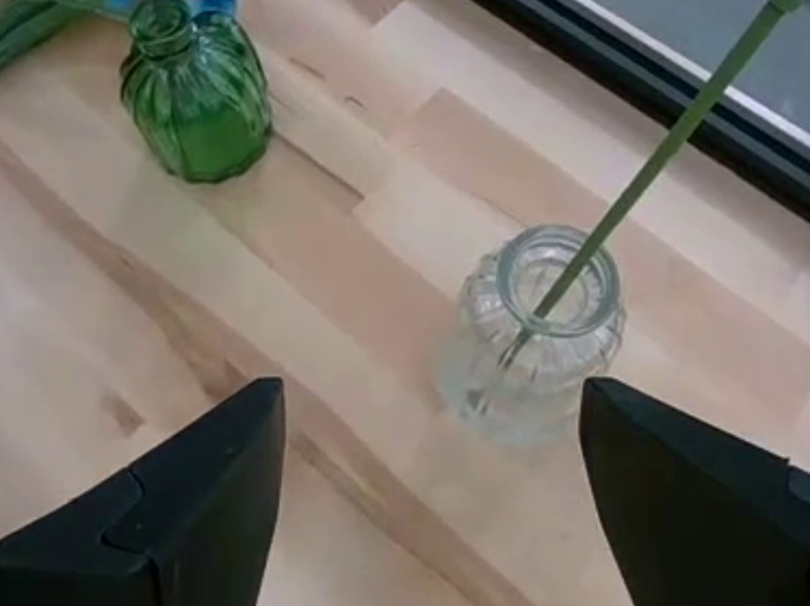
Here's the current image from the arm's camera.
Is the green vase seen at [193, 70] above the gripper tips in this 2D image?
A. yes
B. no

A

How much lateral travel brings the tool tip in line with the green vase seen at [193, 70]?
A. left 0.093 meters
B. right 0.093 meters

A

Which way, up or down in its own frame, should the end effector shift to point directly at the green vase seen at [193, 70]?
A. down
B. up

B

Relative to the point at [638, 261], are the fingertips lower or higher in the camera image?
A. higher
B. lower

B

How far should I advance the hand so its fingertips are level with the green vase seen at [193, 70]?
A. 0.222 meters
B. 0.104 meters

A

